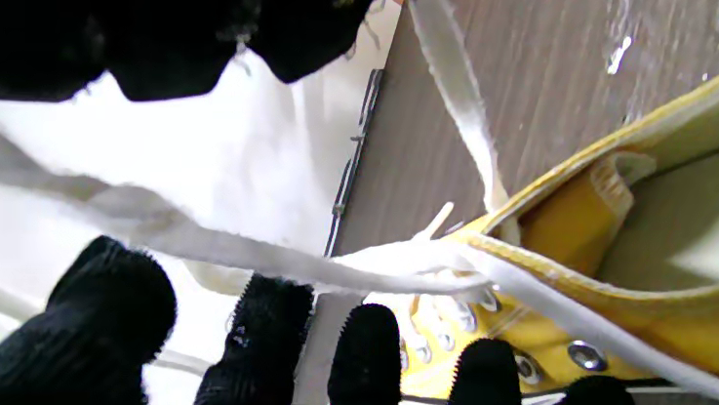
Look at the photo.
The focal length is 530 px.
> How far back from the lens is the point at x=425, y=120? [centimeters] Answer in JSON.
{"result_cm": 36.9}
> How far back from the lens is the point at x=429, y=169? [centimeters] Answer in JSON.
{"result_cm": 33.7}
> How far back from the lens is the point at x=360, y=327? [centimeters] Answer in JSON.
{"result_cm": 12.1}
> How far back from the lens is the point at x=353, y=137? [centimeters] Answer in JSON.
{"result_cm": 50.7}
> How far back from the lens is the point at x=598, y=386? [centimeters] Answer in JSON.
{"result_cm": 11.1}
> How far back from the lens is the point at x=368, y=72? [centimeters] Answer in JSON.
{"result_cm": 50.8}
